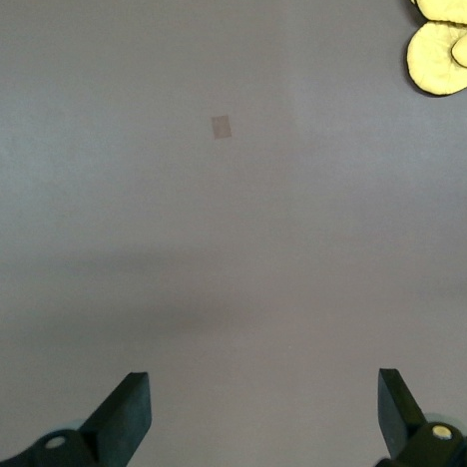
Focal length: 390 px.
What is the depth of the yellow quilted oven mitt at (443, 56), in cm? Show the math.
Physical size: about 10.1 cm
Edges: (422, 26), (465, 87)
Size in pixels = sqrt((465 - 422)^2 + (87 - 26)^2) = 75 px
Distance from the camera = focal length * physical size / size in pixels = 390 * 10.1 / 75 = 52.5 cm
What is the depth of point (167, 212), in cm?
54.3
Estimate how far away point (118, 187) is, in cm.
53.7
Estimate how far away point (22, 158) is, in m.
0.527
